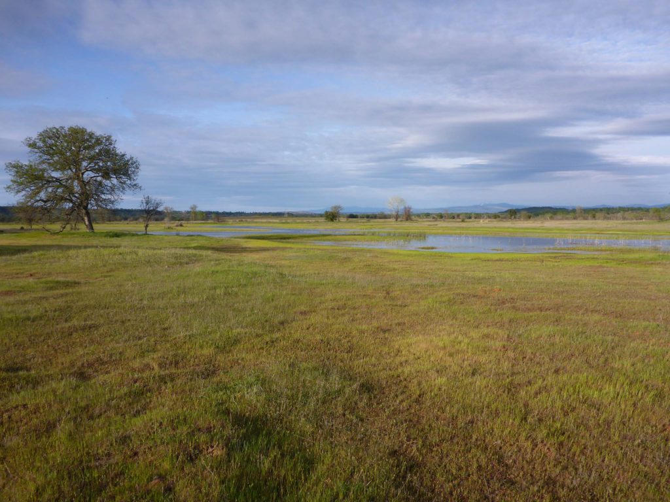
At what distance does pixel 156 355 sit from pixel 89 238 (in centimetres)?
3919

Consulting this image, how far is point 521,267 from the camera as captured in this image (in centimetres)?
2748

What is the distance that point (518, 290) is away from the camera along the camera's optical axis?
53.6 feet

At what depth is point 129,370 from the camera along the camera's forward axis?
22.1ft

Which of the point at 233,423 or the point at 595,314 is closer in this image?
the point at 233,423

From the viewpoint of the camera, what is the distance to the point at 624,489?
4.11m

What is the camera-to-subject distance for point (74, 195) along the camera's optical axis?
44219 mm

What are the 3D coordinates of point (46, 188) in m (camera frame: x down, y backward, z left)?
(-6.75, -42.09, 31.22)

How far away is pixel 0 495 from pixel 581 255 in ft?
140

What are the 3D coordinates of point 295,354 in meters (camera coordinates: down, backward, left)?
(2.08, -7.82, 0.80)

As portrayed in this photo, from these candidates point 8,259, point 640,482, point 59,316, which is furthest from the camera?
point 8,259

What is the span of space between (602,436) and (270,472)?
428cm

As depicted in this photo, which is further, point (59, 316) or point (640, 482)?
point (59, 316)

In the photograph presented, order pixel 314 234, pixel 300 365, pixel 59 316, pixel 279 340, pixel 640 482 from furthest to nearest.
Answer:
pixel 314 234
pixel 59 316
pixel 279 340
pixel 300 365
pixel 640 482

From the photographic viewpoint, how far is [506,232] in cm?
7981

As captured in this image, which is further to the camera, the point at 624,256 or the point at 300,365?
the point at 624,256

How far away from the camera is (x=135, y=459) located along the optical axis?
13.6 ft

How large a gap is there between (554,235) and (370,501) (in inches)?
3092

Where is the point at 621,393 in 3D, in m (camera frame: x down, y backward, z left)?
(2.28, -6.22, -4.57)

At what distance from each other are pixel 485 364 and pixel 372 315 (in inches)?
176

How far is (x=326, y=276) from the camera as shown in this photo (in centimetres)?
2011

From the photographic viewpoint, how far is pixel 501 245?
52312 millimetres

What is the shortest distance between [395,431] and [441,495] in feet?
3.59
